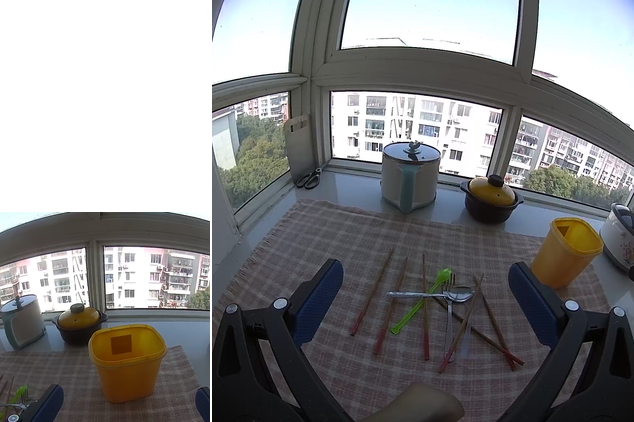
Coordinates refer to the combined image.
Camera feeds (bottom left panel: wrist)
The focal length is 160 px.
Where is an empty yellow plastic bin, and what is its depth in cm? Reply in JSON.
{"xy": [127, 363], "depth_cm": 26.4}
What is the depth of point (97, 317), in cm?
53.4
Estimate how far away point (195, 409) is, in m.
0.33
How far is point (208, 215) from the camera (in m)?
0.48
